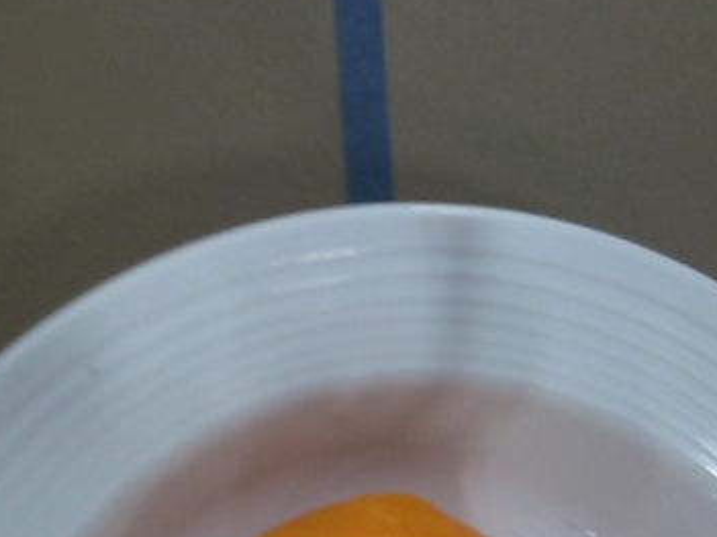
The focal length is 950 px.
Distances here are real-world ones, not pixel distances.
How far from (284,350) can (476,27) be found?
3.17 inches

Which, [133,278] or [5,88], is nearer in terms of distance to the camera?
[133,278]

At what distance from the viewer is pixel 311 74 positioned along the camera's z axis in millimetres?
194

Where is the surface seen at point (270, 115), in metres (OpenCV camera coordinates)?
(-0.018, -0.031, 0.193)

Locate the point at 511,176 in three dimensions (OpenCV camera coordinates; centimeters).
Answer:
(3.2, -1.9, 20.0)

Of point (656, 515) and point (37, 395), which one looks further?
point (656, 515)

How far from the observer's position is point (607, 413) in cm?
17.9

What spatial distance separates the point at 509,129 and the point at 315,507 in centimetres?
8.7

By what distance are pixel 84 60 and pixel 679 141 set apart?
12.4cm

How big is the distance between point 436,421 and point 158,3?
100 mm

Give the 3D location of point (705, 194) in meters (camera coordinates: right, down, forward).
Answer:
(0.073, -0.015, 0.205)

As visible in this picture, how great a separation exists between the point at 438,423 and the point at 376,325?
0.024 meters

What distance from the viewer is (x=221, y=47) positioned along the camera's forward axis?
0.192 m

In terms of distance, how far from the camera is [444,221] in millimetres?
170

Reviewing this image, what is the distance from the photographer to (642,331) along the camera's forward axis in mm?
177

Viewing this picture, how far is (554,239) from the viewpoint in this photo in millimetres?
173

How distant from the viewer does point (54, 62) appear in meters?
0.187

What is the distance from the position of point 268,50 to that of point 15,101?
0.052m

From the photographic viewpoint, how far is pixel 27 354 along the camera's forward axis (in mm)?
157

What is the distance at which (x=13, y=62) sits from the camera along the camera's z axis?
186mm
